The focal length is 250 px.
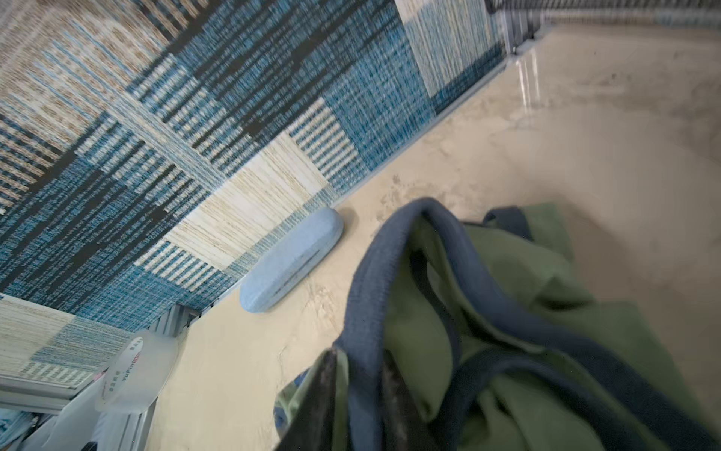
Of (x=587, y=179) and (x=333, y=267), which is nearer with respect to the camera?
(x=587, y=179)

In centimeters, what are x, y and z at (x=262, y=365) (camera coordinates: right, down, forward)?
(-10.4, 14.7, 28.0)

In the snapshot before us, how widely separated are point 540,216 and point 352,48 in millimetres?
300

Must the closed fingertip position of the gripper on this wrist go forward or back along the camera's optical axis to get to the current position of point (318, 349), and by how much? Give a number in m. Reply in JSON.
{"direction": "forward", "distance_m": 0.156}

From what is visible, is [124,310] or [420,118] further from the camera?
[124,310]

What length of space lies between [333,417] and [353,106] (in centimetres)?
37.6

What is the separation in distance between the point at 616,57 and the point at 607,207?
17.2 cm

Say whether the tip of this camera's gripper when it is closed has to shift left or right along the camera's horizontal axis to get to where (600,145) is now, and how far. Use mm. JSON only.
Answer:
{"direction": "right", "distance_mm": 203}

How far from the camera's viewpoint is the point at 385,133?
421 millimetres

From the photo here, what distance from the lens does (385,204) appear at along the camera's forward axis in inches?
12.31

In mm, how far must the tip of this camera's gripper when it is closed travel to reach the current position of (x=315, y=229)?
220

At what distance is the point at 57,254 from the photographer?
0.369m

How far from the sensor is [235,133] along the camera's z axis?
35.2 cm

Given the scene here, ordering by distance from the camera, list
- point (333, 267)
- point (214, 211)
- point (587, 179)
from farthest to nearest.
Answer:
point (214, 211), point (333, 267), point (587, 179)

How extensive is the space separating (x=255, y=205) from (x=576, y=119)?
0.419m

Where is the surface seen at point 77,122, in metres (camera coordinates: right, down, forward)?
(-0.326, -0.110, 0.296)

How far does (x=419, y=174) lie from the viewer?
0.308 meters

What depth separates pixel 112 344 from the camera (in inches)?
19.18

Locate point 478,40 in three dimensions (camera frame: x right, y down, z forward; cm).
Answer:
(18.7, -26.0, 38.8)

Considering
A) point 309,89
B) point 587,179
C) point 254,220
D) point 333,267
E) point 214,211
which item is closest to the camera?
point 587,179

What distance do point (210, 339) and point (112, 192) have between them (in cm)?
23.2

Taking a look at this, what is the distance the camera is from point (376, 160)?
0.445 metres

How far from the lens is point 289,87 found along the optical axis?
341mm

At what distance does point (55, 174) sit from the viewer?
1.040 feet

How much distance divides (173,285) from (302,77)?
40.5 cm

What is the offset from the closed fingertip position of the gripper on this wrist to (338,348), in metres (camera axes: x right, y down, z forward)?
(-0.006, -0.006, 0.001)

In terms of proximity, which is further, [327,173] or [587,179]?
[327,173]
